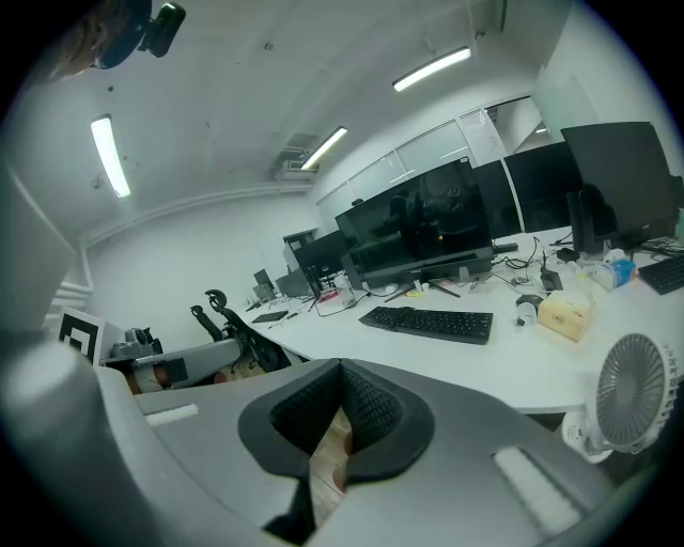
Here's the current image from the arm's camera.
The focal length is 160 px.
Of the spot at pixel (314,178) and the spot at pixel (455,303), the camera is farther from the spot at pixel (314,178).
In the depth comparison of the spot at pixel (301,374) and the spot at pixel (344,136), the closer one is the spot at pixel (301,374).
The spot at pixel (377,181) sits 2.87 metres from the camera.
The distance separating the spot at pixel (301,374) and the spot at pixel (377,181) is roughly 3.45 metres.
